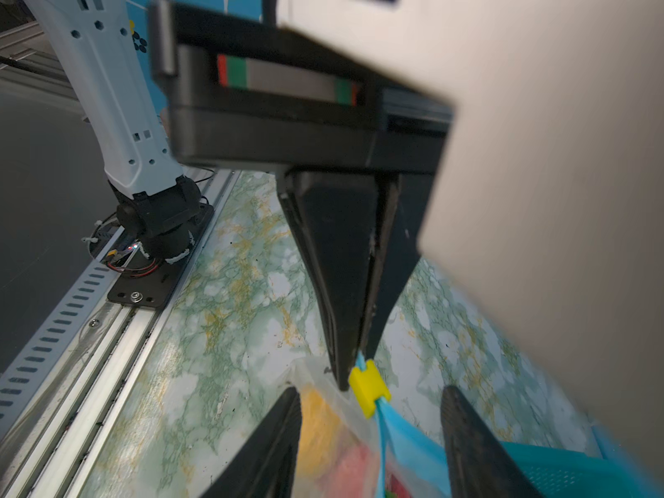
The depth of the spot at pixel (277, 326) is 0.456m.
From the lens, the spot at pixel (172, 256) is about 0.462m away.
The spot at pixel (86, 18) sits 0.259m from the camera.
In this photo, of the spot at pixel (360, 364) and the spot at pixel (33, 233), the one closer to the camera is the spot at pixel (360, 364).
